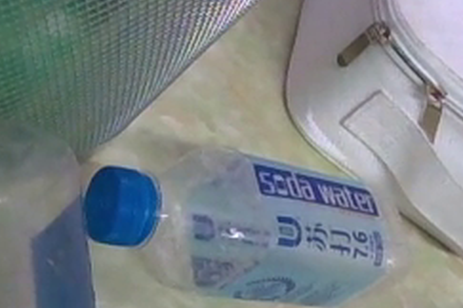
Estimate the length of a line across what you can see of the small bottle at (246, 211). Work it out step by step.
Real span ≈ 6.3 cm
Opposite edges: (236, 296), (254, 157)
Span in pixels = sqrt((254 - 236)^2 + (296 - 157)^2) = 140 px
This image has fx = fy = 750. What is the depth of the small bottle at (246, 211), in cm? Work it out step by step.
Distance from the camera = focal length * real span / span in pixels = 750 * 6.3 / 140 = 33.8 cm
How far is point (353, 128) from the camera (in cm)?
44.9
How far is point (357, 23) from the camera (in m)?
0.43
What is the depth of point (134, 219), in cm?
29.8
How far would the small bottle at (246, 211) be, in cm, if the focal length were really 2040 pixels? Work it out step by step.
Distance from the camera = focal length * real span / span in pixels = 2040 * 6.3 / 140 = 91.8 cm
